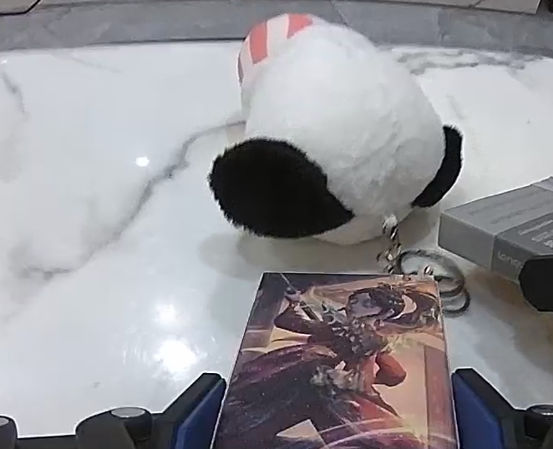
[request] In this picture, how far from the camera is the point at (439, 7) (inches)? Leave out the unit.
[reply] 58.2
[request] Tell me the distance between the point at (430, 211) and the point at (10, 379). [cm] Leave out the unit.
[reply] 19.0
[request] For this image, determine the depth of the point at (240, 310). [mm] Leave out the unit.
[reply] 228
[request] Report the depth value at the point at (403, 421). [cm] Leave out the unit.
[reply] 13.1
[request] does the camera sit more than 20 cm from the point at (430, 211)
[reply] Yes
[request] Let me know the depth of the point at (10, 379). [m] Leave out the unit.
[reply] 0.195
